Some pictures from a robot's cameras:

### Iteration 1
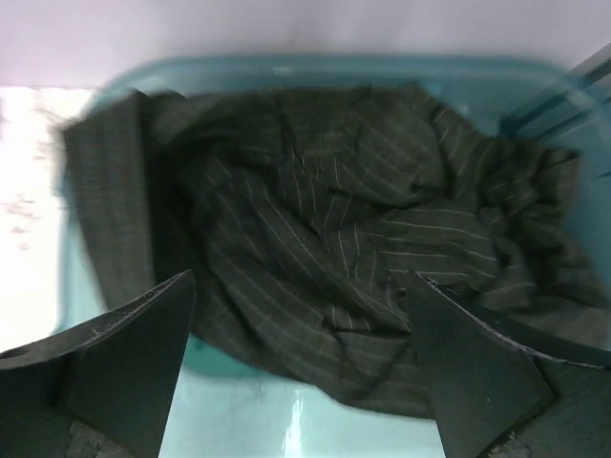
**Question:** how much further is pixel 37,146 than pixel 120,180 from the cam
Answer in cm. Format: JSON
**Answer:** {"value_cm": 10.4}

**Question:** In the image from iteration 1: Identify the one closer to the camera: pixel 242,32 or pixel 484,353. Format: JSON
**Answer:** {"value": "pixel 484,353"}

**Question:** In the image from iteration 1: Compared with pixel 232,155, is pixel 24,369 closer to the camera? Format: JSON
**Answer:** {"value": true}


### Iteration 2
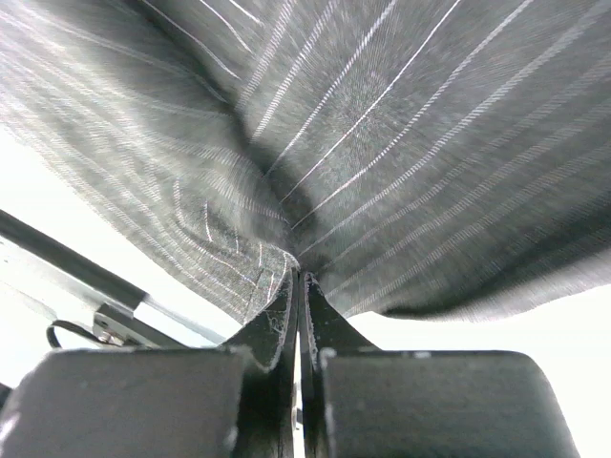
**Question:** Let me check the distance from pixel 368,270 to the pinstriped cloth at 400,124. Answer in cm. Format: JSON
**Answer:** {"value_cm": 6.2}

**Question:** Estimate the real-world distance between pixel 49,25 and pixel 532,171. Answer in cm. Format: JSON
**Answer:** {"value_cm": 16.5}


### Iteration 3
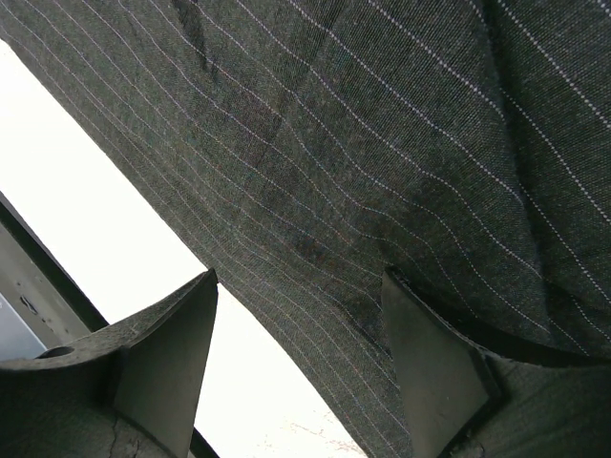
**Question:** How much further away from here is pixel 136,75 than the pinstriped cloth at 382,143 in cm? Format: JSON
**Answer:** {"value_cm": 4.9}

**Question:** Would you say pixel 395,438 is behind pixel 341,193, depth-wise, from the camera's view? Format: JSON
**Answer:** {"value": true}

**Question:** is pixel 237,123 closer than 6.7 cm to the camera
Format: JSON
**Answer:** {"value": false}

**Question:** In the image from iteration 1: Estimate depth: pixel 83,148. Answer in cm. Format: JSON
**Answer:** {"value_cm": 19.6}

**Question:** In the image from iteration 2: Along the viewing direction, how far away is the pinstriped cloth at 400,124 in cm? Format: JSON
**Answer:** {"value_cm": 12.1}

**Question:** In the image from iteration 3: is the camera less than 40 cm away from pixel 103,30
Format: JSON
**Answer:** {"value": true}

